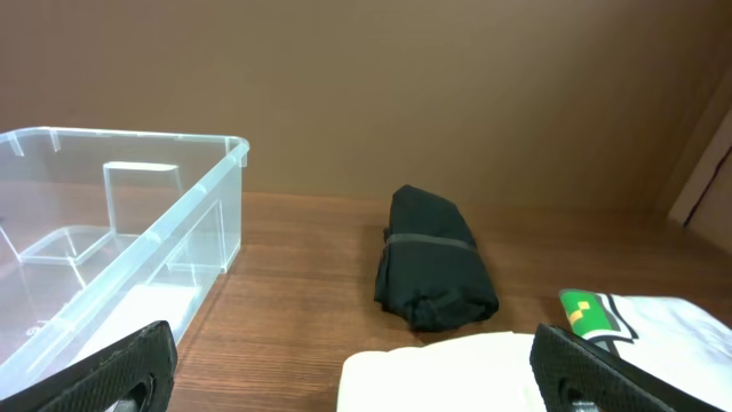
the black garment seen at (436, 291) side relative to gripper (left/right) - Right.
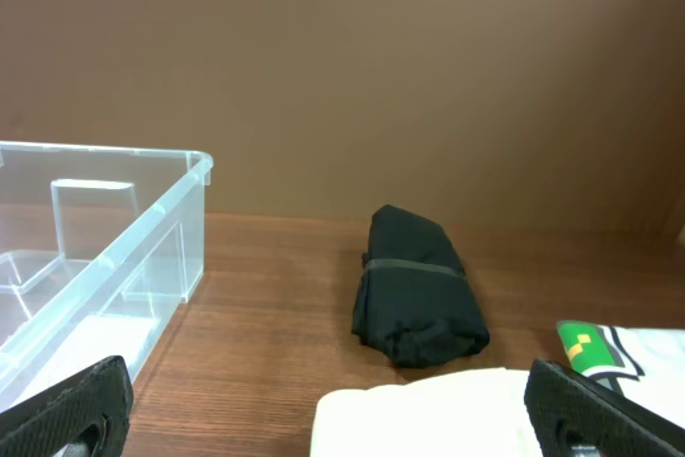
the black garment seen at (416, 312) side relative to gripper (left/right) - Right.
